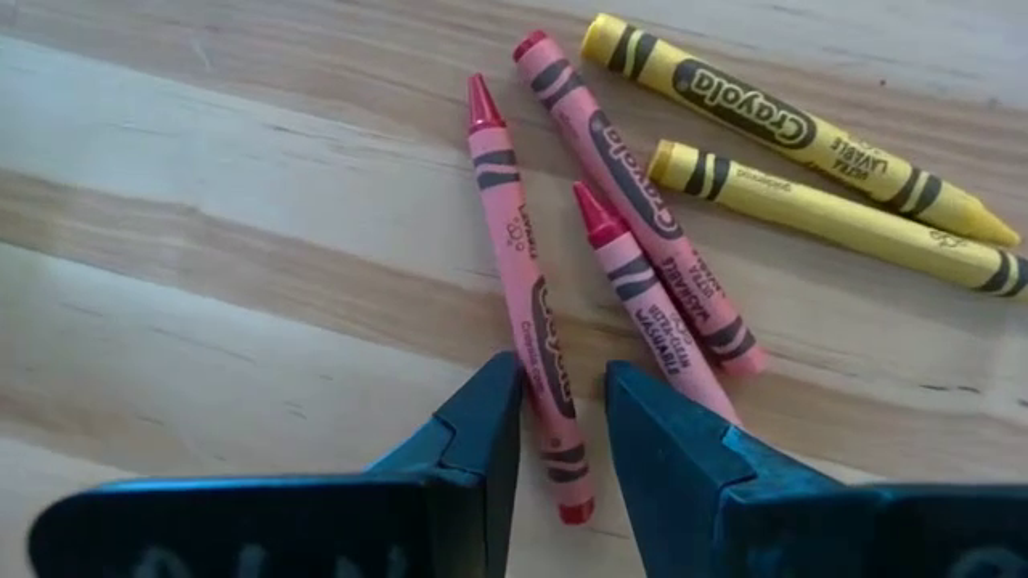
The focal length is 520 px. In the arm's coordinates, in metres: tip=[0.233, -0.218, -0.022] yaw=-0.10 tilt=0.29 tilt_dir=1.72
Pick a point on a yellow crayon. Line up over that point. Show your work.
Yellow crayon: at (627, 48)
Spot straight below the gripper: (574, 378)
Gap right in the picture ≈ 0.008 m
Gap up in the picture ≈ 0.061 m
Picture right, in the arm's axes = (cos(yaw), sin(yaw)) = (cos(-0.10), sin(-0.10)) = (0.995, -0.100)
Picture up, in the arm's axes = (-sin(yaw), cos(yaw)) = (0.100, 0.995)
Move = gap right × picture right + gap up × picture up = 0.008 × (0.995, -0.100) + 0.061 × (0.100, 0.995) = (0.014, 0.060) m
Target = tip + move = (0.233, -0.218) + (0.014, 0.060) = (0.247, -0.158) m
Distance to move = √(0.014² + 0.060²) = 0.062 m
Lined up to begin with (within 0.02 m)? 0.062 ≥ 0.02, so no
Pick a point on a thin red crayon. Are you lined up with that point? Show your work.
Thin red crayon: at (493, 161)
Spot straight below the gripper: (574, 378)
Gap right in the picture ≈ -0.015 m
Gap up in the picture ≈ 0.043 m
Picture right, in the arm's axes = (cos(yaw), sin(yaw)) = (cos(-0.10), sin(-0.10)) = (0.995, -0.100)
Picture up, in the arm's axes = (-sin(yaw), cos(yaw)) = (0.100, 0.995)
Move = gap right × picture right + gap up × picture up = -0.015 × (0.995, -0.100) + 0.043 × (0.100, 0.995) = (-0.011, 0.044) m
Target = tip + move = (0.233, -0.218) + (-0.011, 0.044) = (0.222, -0.174) m
Distance to move = √((-0.011)² + 0.044²) = 0.045 m
Lined up (within 0.02 m)? 0.045 ≥ 0.02, so no
